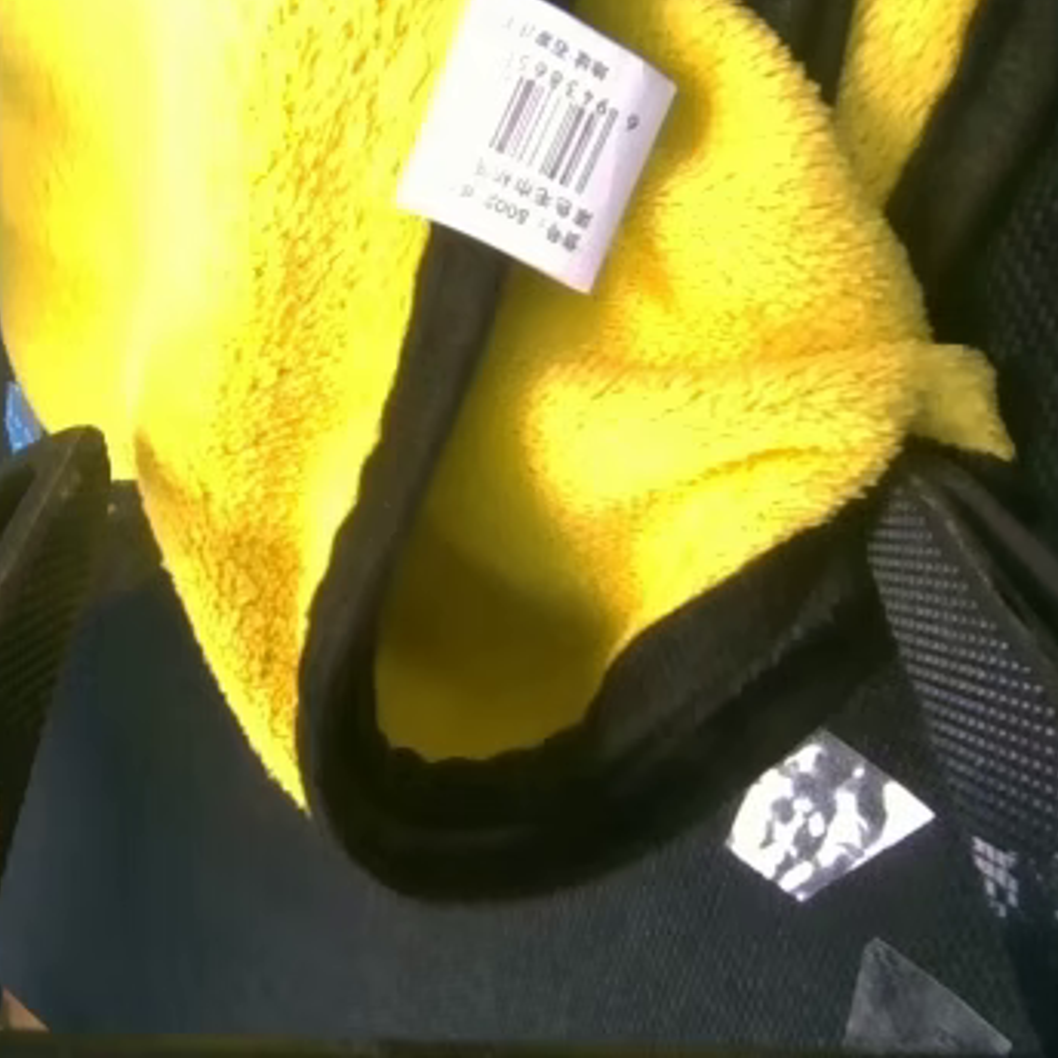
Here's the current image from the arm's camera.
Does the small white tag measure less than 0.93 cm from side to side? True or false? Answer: false
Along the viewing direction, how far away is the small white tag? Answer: roughly 9.6 cm
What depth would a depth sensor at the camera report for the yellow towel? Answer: roughly 11.0 cm
